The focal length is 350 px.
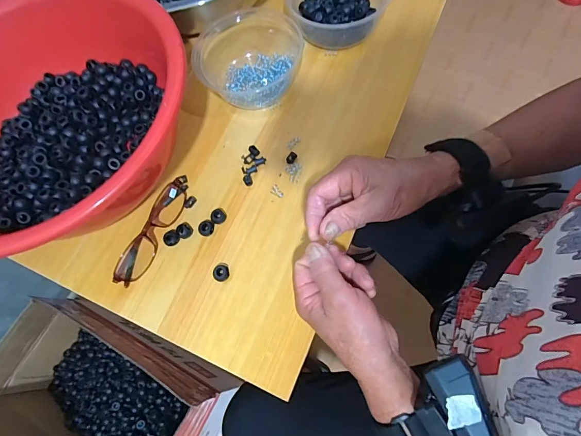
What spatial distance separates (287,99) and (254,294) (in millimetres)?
264

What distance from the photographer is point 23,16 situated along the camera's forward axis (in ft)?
1.422

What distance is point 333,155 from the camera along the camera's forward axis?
0.429 metres

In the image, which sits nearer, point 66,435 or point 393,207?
point 393,207

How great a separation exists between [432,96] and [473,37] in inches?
9.71

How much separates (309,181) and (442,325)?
8.27 inches

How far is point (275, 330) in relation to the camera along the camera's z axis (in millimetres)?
365

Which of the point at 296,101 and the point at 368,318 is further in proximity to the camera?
the point at 296,101

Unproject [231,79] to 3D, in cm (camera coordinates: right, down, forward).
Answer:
(-8.1, -18.9, 48.3)

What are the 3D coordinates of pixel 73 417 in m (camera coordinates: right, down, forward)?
(-0.411, 0.379, 0.671)

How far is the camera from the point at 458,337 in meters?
0.323

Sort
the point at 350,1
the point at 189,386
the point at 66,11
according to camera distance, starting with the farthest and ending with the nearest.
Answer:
the point at 189,386, the point at 350,1, the point at 66,11

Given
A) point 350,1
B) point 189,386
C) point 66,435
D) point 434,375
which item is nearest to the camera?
point 434,375

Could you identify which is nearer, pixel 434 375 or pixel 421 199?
pixel 434 375

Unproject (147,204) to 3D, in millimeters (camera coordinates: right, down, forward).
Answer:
(-174, -16, 433)

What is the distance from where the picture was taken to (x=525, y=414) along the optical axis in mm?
208

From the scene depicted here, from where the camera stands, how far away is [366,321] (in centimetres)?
28.7

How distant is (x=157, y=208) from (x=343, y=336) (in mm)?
271

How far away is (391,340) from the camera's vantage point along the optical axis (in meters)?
0.302

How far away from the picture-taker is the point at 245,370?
35.5 centimetres

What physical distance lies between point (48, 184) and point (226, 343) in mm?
277

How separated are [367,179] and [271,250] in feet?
0.481

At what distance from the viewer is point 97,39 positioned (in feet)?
1.559
